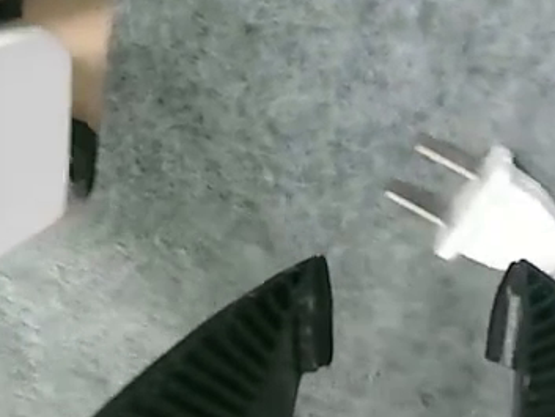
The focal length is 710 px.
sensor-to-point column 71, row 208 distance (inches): 7.4
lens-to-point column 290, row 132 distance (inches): 6.2
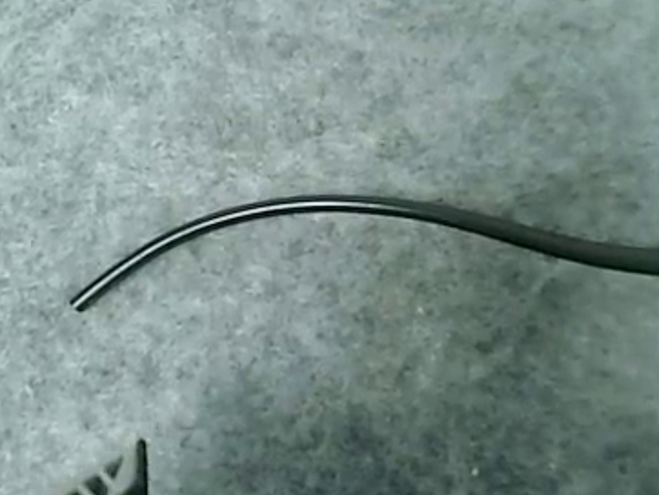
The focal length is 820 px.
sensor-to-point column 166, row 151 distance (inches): 6.7
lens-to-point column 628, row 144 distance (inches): 6.6
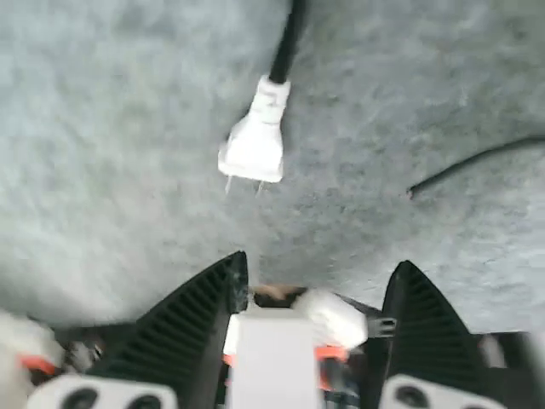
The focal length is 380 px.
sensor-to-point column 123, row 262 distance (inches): 8.2
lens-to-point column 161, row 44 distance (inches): 4.5
